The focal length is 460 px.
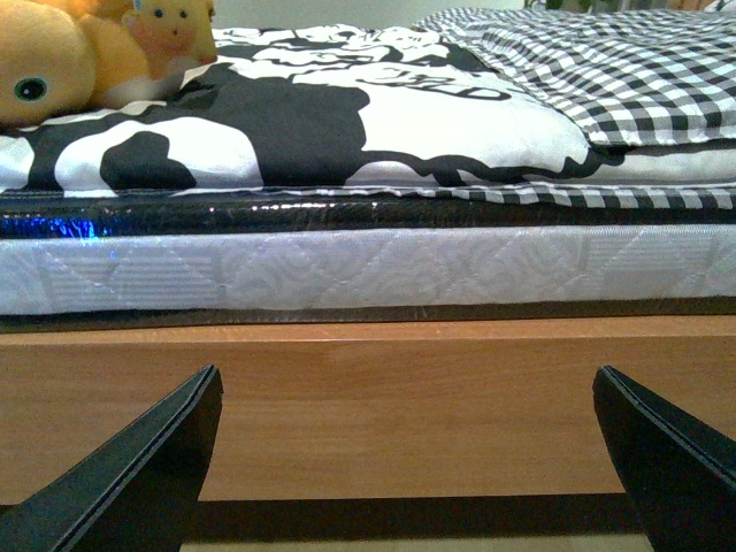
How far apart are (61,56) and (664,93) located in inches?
16.37

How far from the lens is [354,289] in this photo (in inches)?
11.62

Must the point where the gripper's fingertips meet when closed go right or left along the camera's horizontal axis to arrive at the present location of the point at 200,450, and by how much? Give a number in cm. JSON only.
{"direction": "left", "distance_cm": 4.0}

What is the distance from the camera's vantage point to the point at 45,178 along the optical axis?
0.268 m

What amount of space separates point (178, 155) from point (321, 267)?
0.109m

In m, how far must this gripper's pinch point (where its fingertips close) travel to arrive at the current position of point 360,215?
0.182

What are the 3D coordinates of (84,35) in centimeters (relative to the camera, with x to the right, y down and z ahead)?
(-19.5, -16.9, 31.2)

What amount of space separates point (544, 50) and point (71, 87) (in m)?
0.458

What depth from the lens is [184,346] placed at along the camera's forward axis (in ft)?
0.923

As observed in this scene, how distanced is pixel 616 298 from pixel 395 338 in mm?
156

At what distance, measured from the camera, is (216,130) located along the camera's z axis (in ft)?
0.965

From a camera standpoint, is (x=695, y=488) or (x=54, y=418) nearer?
(x=695, y=488)

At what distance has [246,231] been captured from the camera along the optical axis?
273 mm

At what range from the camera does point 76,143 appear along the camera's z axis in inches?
10.97

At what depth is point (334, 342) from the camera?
11.23 inches

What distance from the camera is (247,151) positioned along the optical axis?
277 mm

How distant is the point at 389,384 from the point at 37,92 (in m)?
0.308

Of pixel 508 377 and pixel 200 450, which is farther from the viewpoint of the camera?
pixel 508 377

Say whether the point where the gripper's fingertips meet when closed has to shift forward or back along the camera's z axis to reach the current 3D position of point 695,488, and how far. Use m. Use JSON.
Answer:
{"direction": "back", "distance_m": 0.028}

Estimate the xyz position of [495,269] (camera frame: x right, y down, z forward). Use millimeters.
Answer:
(82, -7, 294)

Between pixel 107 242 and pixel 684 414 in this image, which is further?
pixel 107 242

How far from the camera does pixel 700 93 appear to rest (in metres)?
0.316

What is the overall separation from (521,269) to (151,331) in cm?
24.2

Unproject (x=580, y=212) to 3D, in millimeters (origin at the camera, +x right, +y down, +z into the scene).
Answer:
(130, -41, 277)

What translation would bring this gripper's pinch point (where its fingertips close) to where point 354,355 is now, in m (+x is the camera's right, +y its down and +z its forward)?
(-0.016, 0.026, 0.192)
